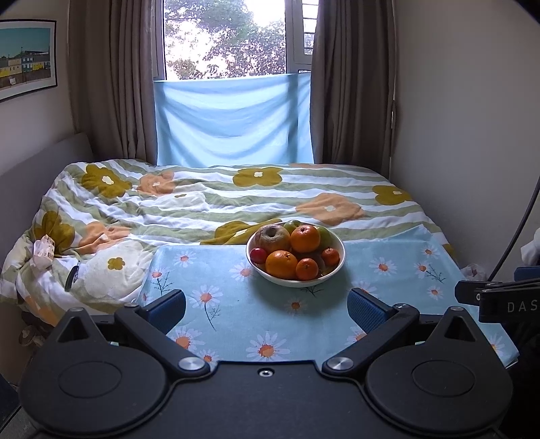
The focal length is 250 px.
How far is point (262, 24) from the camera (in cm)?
125.1
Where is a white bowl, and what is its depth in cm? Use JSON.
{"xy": [336, 242], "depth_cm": 51.4}
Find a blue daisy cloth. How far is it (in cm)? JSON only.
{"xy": [239, 316], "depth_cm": 40.2}
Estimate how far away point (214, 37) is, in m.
1.289
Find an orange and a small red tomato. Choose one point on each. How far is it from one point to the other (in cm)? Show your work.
Orange: pixel (304, 236), depth ≈ 45.8 cm
Small red tomato: pixel (257, 255), depth ≈ 45.9 cm
Gap across the image ≈ 9.2 cm
Depth gap = 45.9 − 45.8 = 0.1 cm
Distance = √(gap across the image² + depth gap²) = √(9.2² + 0.1²) = 9.2 cm
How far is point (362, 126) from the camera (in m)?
1.463
